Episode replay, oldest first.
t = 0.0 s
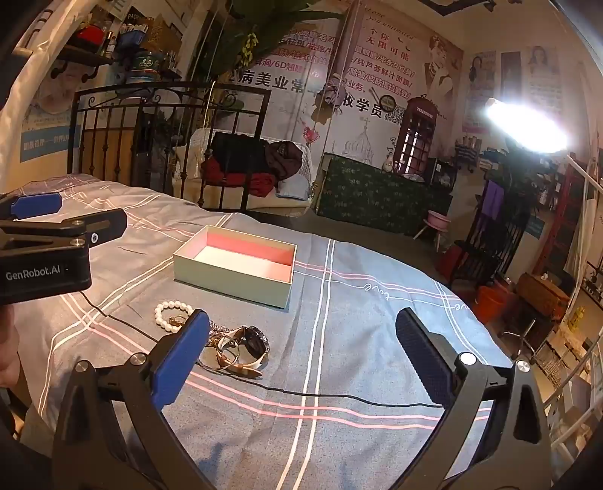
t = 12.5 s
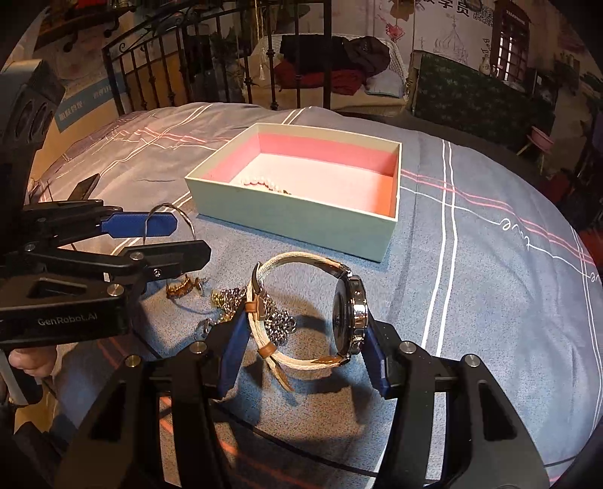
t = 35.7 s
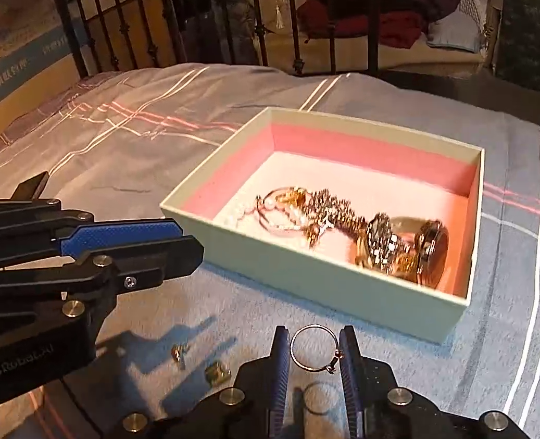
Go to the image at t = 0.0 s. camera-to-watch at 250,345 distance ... 27 centimetres
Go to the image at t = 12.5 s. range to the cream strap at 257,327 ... 10 centimetres
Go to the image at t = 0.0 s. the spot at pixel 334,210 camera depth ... 271 centimetres
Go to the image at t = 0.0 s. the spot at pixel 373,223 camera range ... 282 centimetres
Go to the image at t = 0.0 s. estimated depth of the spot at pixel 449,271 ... 185 centimetres
